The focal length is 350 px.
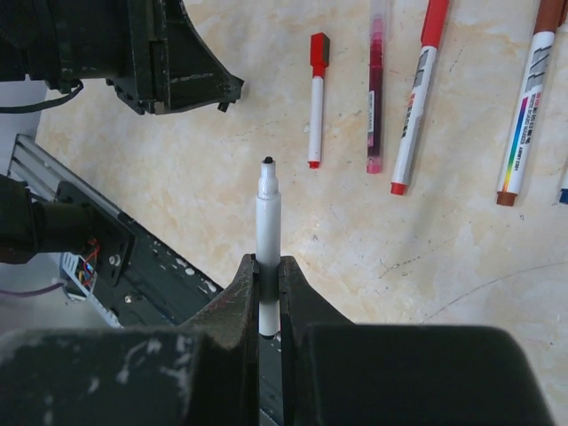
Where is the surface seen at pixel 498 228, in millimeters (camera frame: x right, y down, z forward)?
(130, 8, 209)

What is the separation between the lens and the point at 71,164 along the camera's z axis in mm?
508

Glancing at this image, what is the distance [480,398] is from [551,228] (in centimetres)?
21.2

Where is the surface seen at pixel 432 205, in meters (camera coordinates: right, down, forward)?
(0.099, -0.007, 0.231)

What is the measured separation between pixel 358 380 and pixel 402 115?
9.44 inches

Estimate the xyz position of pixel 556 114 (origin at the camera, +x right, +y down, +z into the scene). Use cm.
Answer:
(15.5, -5.8, 19.6)

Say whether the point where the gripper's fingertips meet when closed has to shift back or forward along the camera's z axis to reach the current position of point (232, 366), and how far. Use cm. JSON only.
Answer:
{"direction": "back", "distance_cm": 9.4}

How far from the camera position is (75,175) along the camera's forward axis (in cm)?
50.2

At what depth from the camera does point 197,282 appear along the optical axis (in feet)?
1.141

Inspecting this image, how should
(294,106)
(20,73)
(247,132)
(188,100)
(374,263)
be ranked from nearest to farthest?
(20,73) < (374,263) < (188,100) < (294,106) < (247,132)

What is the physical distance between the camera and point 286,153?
0.977 ft

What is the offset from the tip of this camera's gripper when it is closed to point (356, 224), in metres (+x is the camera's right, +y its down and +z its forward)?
(0.058, -0.014, 0.111)

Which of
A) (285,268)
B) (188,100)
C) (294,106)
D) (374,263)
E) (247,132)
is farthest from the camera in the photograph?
(247,132)

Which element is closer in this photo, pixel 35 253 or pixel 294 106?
pixel 294 106

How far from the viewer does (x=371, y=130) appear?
247mm

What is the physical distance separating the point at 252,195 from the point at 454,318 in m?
0.187

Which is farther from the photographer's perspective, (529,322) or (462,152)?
(462,152)

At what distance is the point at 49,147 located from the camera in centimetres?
55.3

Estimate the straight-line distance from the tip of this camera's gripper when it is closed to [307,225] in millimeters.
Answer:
136

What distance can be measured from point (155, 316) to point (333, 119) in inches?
10.78

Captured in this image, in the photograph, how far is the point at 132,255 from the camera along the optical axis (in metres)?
0.408

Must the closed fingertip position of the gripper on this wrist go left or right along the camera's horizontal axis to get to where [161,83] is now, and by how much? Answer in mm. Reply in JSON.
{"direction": "left", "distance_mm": 81}

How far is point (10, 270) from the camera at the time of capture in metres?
0.599

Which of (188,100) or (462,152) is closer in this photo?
(462,152)

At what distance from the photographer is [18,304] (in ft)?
1.885

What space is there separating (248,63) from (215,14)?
0.080 meters

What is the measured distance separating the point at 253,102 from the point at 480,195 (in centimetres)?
20.6
